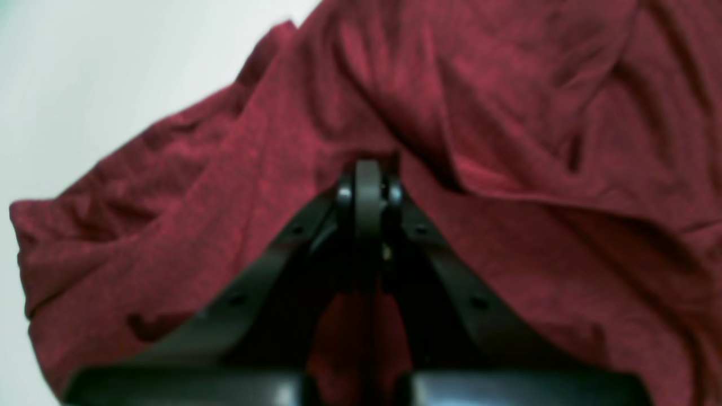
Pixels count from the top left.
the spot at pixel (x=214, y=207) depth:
12.8 centimeters
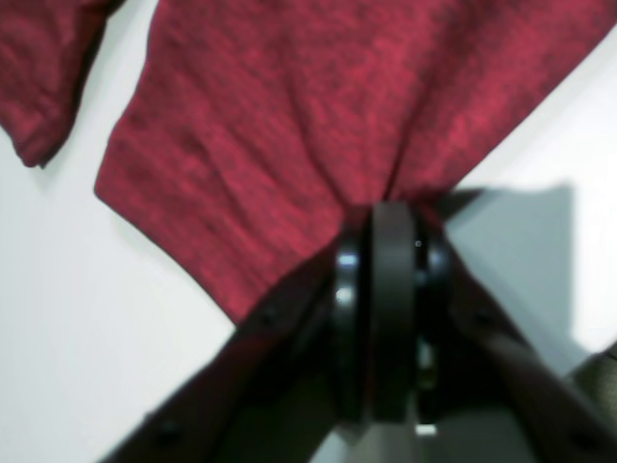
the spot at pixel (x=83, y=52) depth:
20.3 centimeters
